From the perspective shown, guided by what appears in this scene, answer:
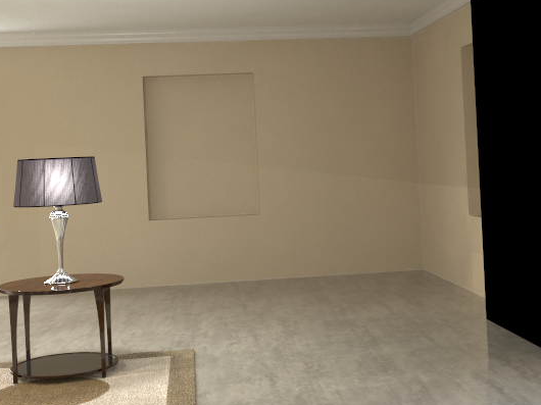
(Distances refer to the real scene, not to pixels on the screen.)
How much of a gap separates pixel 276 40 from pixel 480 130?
3.04 m

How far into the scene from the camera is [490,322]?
5.89 m

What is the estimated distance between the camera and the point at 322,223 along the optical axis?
28.0 feet

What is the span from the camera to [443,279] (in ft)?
26.1

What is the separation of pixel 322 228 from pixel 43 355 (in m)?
3.54

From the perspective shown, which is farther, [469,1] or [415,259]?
[415,259]

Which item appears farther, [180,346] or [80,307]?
[80,307]

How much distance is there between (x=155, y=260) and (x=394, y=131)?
2.55m

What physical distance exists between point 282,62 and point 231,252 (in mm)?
1841

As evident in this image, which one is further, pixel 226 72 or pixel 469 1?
pixel 226 72

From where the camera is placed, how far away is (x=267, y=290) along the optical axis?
7839 millimetres

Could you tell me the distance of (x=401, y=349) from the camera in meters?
5.25

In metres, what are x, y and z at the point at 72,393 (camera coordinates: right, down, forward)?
(-0.98, 0.94, 4.59)

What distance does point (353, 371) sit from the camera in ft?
15.7

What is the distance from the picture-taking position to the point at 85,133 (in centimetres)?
831

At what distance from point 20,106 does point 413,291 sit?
389 centimetres

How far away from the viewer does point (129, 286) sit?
8414mm

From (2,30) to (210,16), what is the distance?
1.88 m

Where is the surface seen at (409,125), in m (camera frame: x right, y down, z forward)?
(1.33, -0.73, 8.58)

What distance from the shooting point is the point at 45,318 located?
22.8 feet

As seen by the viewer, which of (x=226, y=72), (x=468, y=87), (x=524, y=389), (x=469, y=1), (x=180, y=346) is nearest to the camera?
(x=524, y=389)

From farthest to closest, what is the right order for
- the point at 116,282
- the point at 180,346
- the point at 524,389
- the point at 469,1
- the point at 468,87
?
the point at 468,87 → the point at 469,1 → the point at 180,346 → the point at 116,282 → the point at 524,389

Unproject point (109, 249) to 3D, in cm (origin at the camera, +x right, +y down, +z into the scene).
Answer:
(-147, 43, 838)
